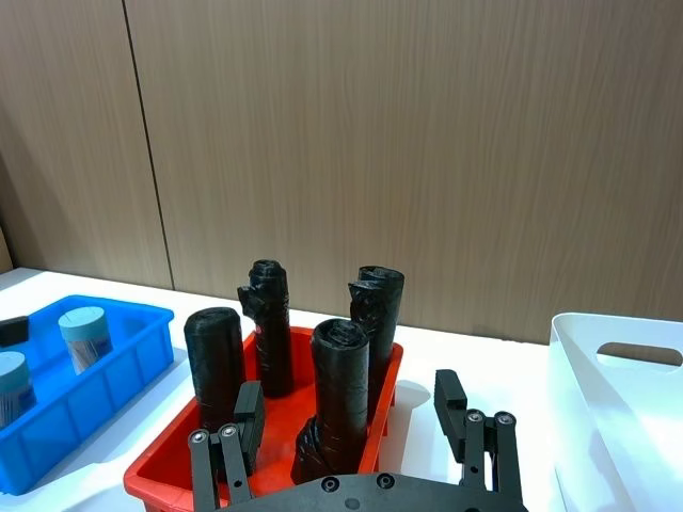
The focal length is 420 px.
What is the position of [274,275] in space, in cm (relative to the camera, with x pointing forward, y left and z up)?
(44.3, 6.8, -2.0)

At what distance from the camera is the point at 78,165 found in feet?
2.405

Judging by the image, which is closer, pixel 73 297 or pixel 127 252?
pixel 73 297

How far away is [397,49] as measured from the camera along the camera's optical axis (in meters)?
0.515

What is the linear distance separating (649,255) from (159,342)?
61.7cm

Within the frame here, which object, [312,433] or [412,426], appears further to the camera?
[412,426]

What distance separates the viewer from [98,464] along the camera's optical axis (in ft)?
1.330

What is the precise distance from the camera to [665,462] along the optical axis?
40.3 cm

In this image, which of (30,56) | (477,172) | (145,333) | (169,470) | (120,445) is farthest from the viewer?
(30,56)

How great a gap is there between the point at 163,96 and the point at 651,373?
0.727 meters

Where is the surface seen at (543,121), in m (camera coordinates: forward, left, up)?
(0.494, -0.241, 0.160)

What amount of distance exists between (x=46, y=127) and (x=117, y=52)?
8.41 inches

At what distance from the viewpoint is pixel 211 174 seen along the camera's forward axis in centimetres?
65.9

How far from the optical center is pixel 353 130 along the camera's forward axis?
568 mm

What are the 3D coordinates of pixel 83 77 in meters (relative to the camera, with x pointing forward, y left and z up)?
(0.666, 0.409, 0.287)

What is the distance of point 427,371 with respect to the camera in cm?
54.2

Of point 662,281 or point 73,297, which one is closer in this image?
point 662,281

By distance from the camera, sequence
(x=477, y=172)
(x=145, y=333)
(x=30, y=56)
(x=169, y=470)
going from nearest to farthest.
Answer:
1. (x=169, y=470)
2. (x=145, y=333)
3. (x=477, y=172)
4. (x=30, y=56)

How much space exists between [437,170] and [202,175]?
36.4 cm

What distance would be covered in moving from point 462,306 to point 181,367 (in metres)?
0.397

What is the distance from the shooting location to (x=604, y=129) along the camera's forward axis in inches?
18.82

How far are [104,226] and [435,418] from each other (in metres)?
0.659

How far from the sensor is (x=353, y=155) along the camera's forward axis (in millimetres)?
580
